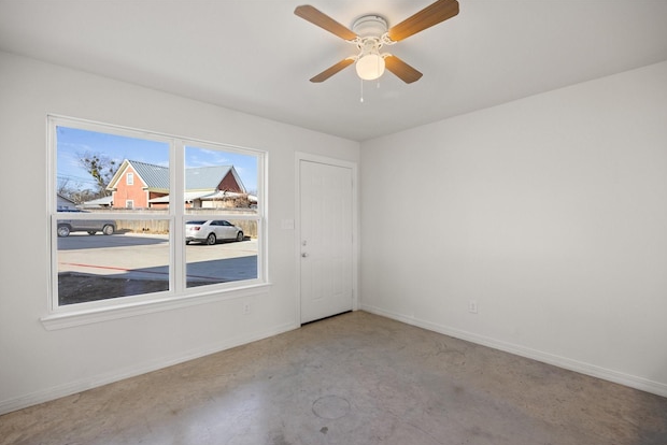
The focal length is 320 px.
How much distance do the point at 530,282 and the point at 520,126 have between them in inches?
59.7

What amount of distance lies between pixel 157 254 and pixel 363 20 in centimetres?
262

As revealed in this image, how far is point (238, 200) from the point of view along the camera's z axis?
3.56 meters

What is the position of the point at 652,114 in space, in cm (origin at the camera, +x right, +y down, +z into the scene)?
(245, -83, 240)

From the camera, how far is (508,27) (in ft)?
6.41

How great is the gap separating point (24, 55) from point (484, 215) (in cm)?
412

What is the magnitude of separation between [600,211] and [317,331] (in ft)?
9.93

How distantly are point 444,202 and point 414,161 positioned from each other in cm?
67

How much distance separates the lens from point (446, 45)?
7.08 feet

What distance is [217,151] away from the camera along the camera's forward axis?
3.40 m

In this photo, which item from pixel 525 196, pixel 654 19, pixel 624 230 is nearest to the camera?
pixel 654 19

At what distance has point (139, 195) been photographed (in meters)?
2.88

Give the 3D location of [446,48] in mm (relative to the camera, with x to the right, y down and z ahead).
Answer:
(789, -1204, 2195)

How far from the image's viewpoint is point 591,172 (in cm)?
267

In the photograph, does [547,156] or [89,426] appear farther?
[547,156]

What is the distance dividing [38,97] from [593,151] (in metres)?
4.40

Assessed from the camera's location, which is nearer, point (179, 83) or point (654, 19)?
point (654, 19)

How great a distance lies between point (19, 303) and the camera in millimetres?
2285

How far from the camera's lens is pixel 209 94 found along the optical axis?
117 inches

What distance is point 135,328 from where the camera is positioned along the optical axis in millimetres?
2747

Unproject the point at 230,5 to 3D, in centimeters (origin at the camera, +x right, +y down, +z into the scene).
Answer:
(-58, -122, 179)

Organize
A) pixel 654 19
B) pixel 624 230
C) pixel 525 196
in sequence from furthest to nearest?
1. pixel 525 196
2. pixel 624 230
3. pixel 654 19
